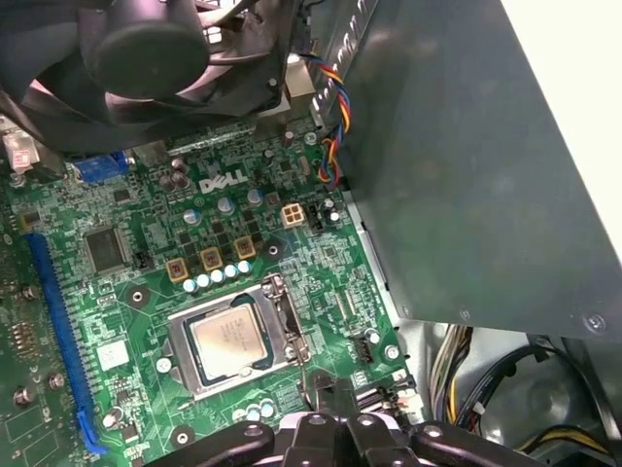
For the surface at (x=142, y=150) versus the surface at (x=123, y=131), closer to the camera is the surface at (x=123, y=131).
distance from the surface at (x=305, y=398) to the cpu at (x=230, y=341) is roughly 2.0 inches
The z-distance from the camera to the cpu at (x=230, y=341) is 7.8 inches.
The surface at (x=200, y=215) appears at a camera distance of 8.4 inches.
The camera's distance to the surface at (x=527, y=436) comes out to 9.1 inches.
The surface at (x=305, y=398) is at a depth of 8.0 inches.
